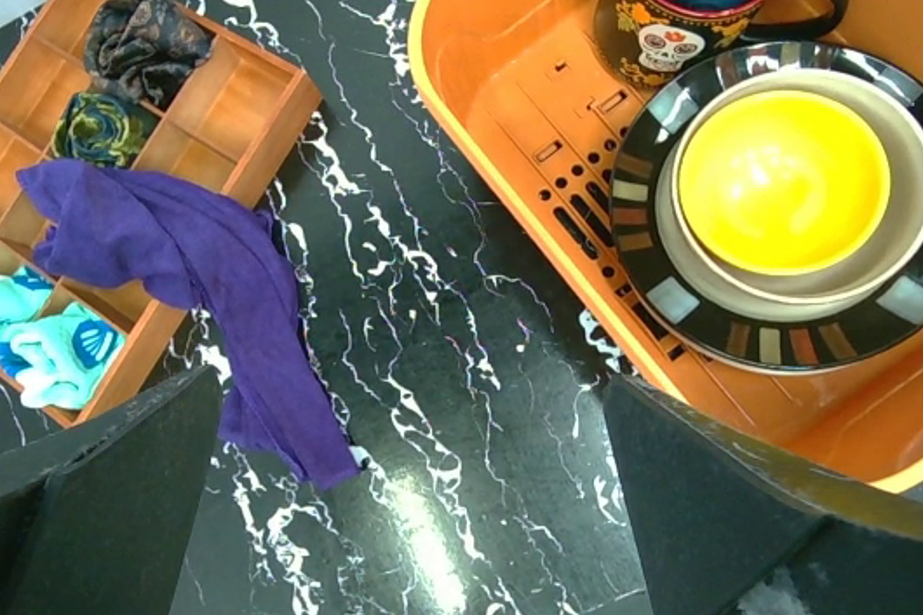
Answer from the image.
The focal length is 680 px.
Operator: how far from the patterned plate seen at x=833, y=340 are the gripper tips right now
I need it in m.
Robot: 0.378 metres in a straight line.
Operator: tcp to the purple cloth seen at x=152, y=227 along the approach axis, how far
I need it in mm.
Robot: 296 millimetres more.
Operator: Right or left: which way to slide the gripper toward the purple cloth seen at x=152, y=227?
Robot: Left, that's it.
